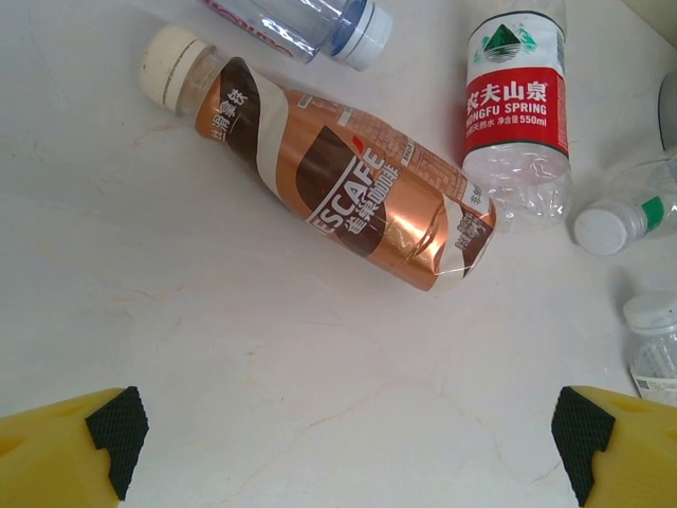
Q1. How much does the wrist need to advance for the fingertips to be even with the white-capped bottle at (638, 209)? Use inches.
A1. Approx. 8.7 inches.

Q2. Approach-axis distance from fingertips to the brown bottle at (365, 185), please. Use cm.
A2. Approx. 9.5 centimeters.

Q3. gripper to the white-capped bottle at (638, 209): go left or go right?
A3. Looks like right.

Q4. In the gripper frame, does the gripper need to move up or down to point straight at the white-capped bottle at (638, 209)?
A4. It's down.

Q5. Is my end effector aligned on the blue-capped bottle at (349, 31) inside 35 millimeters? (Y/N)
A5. N

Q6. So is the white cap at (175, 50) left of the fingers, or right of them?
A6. Pretty sure it's left.

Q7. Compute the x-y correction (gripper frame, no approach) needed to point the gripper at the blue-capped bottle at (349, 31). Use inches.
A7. It's 0.1 inches to the right and 3.2 inches up.

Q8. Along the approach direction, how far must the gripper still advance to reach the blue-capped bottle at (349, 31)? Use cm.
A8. 15.9 centimeters in the pointing direction.

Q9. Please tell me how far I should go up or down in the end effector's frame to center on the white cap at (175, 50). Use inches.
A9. For the arm to point straight at the white cap at (175, 50), its up/down shift in the gripper frame is 2.9 inches up.

